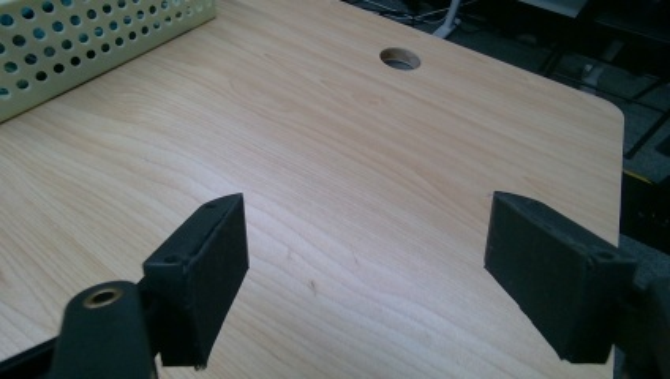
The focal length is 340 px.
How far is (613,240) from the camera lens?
0.271 metres

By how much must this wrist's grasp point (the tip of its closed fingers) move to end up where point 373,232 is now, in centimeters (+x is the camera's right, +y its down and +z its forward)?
(2.0, 2.5, 14.0)

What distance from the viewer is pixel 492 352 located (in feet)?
0.680

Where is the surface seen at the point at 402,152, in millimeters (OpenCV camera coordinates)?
(61, -33, 309)

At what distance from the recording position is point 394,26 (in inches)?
18.17

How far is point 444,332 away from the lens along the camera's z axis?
0.212 metres

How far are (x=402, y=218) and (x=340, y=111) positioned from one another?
5.14 inches

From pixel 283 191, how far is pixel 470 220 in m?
0.148

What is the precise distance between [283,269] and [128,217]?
0.115 m

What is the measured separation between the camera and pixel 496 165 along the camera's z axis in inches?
12.32

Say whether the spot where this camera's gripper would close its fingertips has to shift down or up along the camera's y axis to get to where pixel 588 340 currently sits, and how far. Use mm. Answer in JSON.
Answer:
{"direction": "down", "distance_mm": 23}

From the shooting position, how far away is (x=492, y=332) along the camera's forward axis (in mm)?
216

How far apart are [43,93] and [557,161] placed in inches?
18.30

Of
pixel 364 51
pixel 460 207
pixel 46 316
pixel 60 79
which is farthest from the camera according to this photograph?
pixel 364 51

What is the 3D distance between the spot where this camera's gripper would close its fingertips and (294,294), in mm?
125

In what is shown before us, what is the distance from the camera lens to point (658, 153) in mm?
1453

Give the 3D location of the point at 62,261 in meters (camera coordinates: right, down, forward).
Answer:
(-0.170, 0.045, 0.213)

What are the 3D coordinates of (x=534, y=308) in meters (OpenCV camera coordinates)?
(0.046, 0.027, 0.078)

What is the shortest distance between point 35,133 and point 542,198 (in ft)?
1.387

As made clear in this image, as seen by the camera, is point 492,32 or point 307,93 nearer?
point 307,93

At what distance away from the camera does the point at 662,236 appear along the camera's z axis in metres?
1.156

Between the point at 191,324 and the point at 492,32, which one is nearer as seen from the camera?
the point at 191,324

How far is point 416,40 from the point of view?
0.444m

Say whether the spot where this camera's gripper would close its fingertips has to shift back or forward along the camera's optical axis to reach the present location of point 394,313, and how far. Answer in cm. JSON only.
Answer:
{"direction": "forward", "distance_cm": 10.4}

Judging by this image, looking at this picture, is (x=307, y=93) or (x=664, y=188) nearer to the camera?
(x=307, y=93)

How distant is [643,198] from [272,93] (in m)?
1.528

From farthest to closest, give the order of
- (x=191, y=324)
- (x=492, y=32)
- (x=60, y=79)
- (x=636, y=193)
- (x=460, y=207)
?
(x=492, y=32) > (x=636, y=193) > (x=60, y=79) > (x=460, y=207) > (x=191, y=324)
